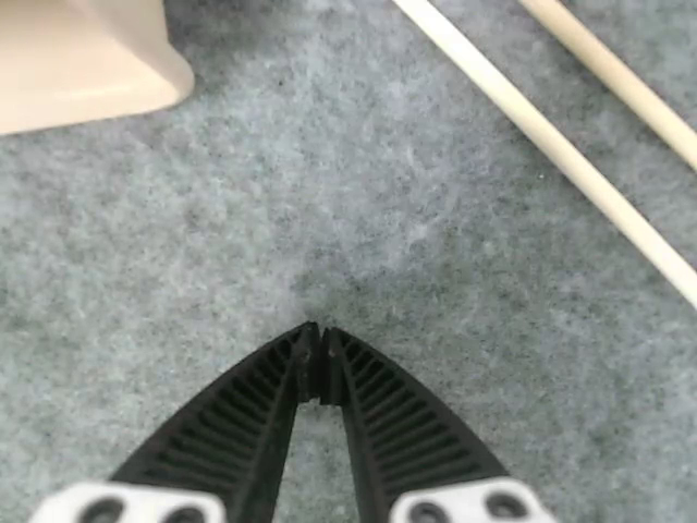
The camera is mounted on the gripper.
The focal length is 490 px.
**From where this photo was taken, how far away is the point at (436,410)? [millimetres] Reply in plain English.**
From where the picture was taken, the point at (436,410) is about 98 millimetres away.

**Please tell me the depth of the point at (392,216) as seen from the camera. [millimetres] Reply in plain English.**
The depth of the point at (392,216) is 147 millimetres.

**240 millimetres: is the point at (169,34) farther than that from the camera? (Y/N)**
N

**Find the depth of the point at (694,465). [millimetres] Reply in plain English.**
The point at (694,465) appears at a camera distance of 147 millimetres.

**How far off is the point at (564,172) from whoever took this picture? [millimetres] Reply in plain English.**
Looking through the camera, the point at (564,172) is about 144 millimetres away.

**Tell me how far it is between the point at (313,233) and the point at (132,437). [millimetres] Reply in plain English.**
The point at (313,233) and the point at (132,437) are 83 millimetres apart.

